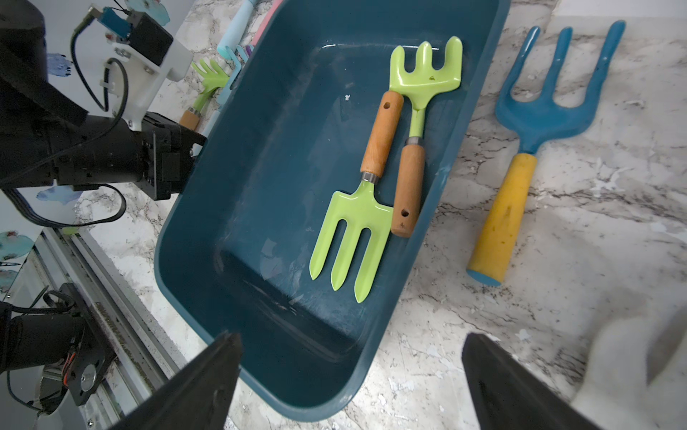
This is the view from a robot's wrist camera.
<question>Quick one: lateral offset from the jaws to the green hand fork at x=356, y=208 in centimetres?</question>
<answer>Right by 0.9 cm.</answer>
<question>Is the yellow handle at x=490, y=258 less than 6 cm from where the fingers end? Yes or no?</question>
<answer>No.</answer>
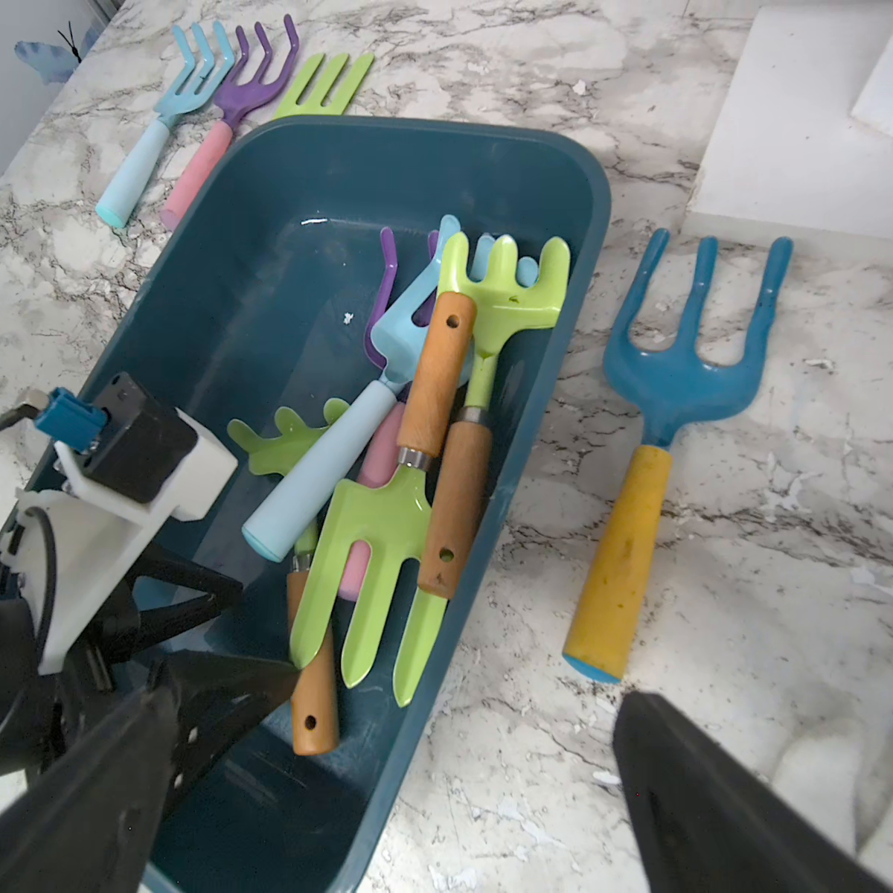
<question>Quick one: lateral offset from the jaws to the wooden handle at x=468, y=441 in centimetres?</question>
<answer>Right by 4.1 cm.</answer>
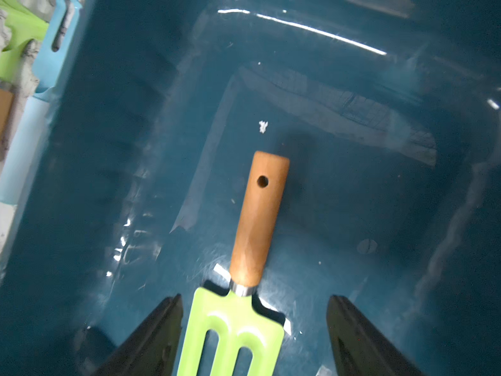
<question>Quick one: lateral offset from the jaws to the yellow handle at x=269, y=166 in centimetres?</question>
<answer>Right by 1.1 cm.</answer>
